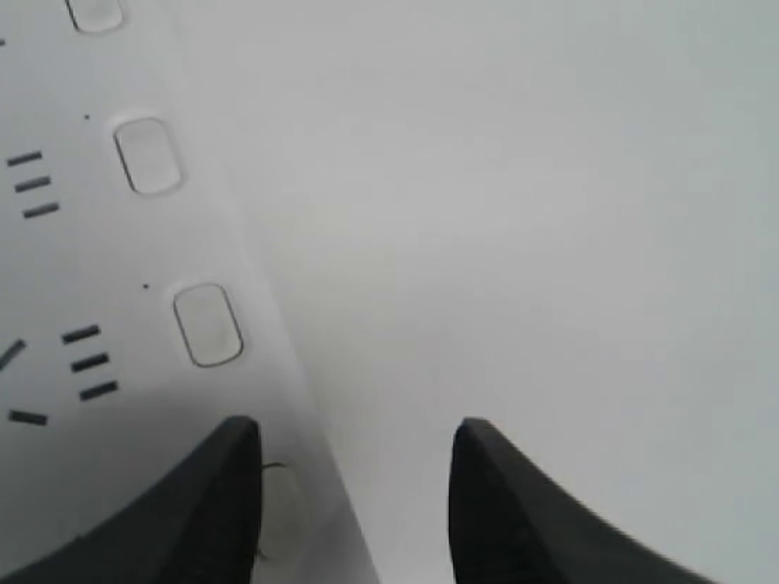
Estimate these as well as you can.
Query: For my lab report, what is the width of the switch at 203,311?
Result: Approximately 1.1 cm.
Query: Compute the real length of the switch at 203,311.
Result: Approximately 1.8 cm.
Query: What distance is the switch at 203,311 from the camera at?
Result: Approximately 15.3 cm.
